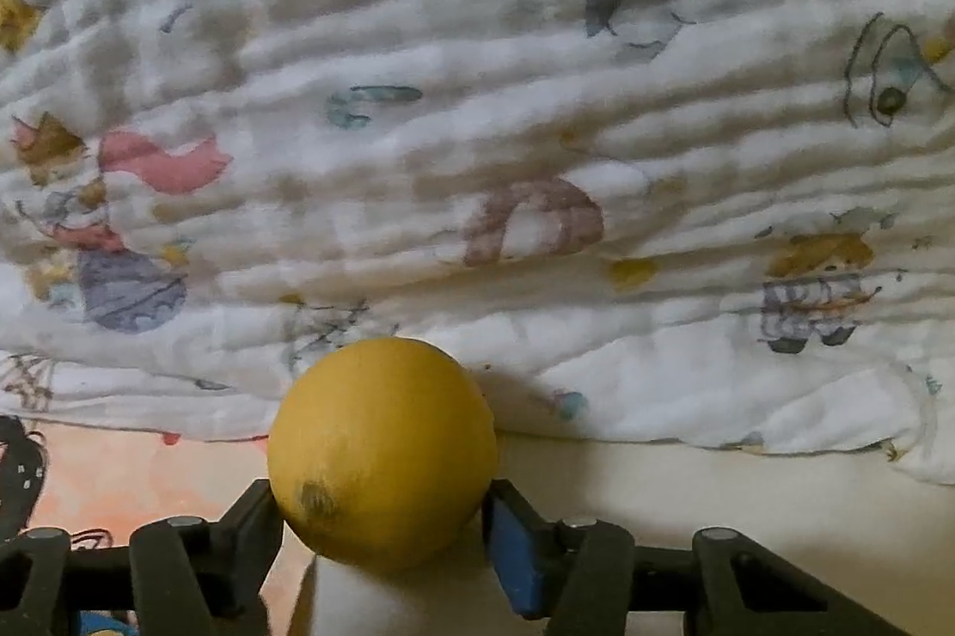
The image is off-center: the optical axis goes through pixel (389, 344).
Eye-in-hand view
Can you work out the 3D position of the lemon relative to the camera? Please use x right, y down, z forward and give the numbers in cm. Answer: (0.0, 2.1, 12.0)
